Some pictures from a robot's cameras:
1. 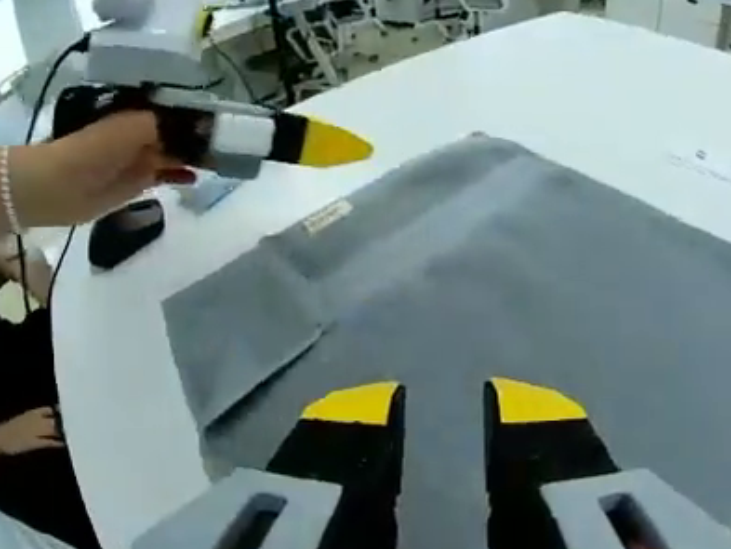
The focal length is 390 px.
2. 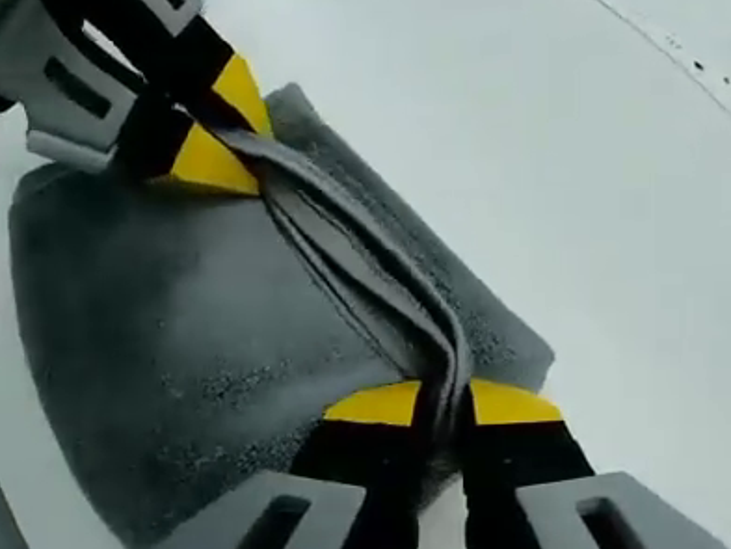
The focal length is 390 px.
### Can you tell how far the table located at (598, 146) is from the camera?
About 176 millimetres.

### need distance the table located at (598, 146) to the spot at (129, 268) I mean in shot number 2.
Straight line: 238 millimetres.

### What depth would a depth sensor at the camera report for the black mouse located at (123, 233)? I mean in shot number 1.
334 millimetres or so.

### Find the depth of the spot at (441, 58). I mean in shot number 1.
Roughly 572 millimetres.

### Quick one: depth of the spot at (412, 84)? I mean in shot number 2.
That's 196 millimetres.

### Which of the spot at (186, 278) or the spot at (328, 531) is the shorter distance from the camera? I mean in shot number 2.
The spot at (328, 531), I think.

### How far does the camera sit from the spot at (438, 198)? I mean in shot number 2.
171 millimetres from the camera.

